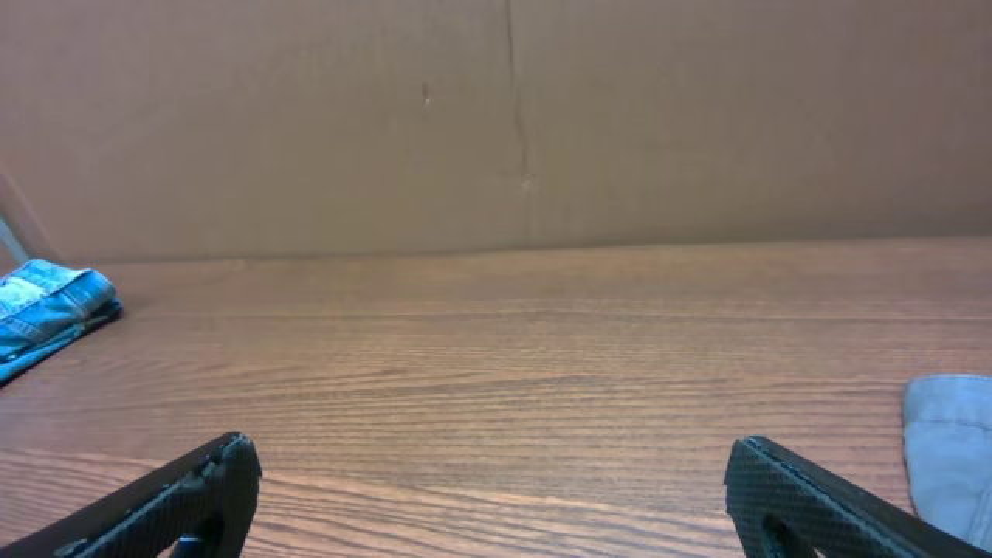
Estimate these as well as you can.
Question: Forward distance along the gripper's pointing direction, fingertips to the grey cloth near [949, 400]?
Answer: Around 16.9 cm.

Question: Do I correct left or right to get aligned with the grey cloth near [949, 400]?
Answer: Right.

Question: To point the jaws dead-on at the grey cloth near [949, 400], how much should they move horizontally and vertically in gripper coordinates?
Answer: 27.1 cm to the right, then 11.9 cm down.

